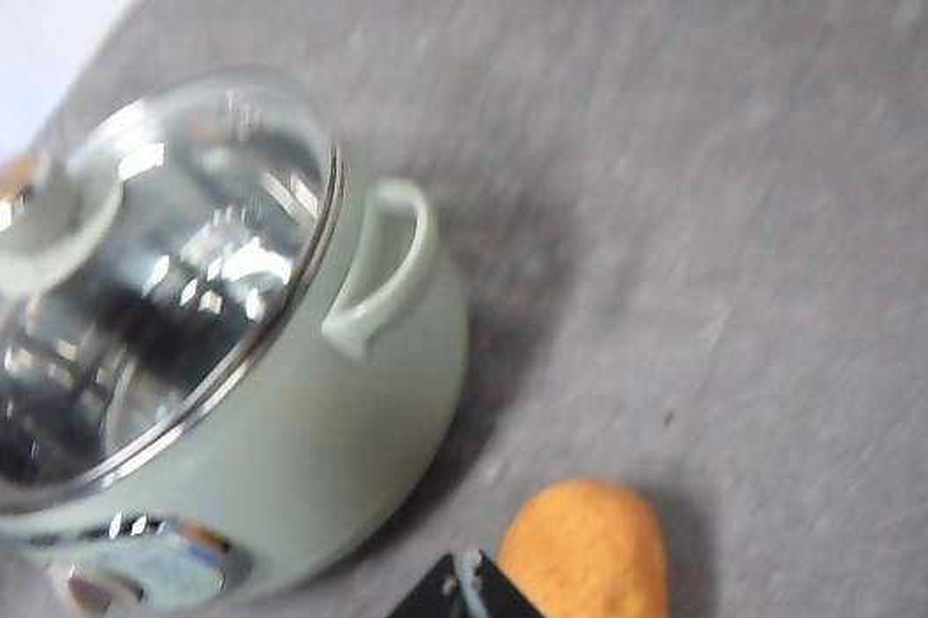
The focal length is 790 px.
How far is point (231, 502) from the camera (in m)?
0.314
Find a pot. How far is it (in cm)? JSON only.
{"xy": [143, 277], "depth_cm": 42.5}
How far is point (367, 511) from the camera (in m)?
0.356
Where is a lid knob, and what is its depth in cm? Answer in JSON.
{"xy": [25, 201], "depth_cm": 30.3}
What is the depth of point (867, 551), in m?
0.292
